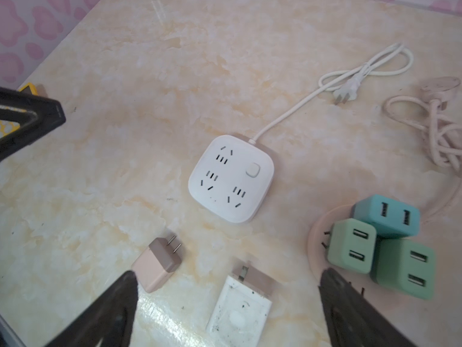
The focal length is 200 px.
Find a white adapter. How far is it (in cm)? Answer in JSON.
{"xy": [242, 311], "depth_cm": 21.1}
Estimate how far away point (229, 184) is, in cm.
26.0
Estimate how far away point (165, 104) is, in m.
0.358
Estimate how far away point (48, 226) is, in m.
0.310
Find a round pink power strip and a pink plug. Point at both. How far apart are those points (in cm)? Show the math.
Round pink power strip: pixel (318, 241), depth ≈ 22.5 cm
Pink plug: pixel (156, 264), depth ≈ 24.3 cm
Gap across the image ≈ 18.8 cm
Depth gap = 24.3 − 22.5 = 1.8 cm
Total distance = √(gap across the image² + depth gap²) = √(18.8² + 1.8²) = 18.9 cm
